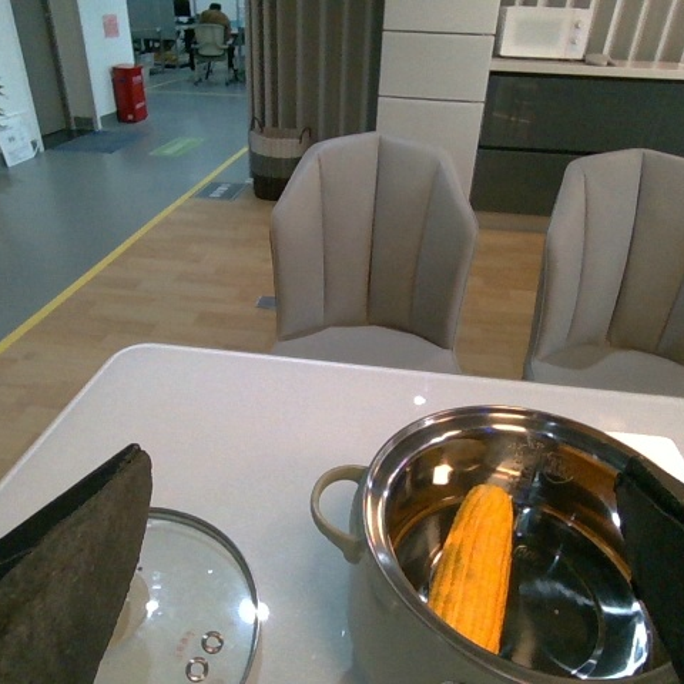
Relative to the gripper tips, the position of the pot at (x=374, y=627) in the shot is lower.
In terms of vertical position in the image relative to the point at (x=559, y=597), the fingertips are further up.
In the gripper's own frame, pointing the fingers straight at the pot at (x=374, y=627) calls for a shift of 2.0 cm right and 26.1 cm down.
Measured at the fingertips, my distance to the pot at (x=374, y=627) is 29.9 cm.
